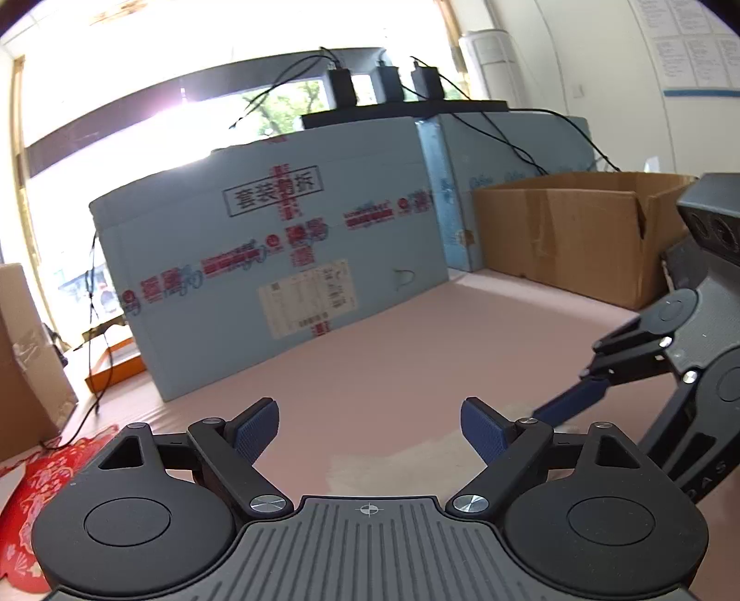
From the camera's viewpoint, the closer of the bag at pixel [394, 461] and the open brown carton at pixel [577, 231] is the bag.
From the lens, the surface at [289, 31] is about two hundred forty-three centimetres away.
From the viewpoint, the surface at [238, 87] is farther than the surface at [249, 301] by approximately two hundred three centimetres.
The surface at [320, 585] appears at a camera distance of four centimetres.
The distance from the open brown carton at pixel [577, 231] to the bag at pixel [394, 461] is thirty-four centimetres.
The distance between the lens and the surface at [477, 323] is forty centimetres.
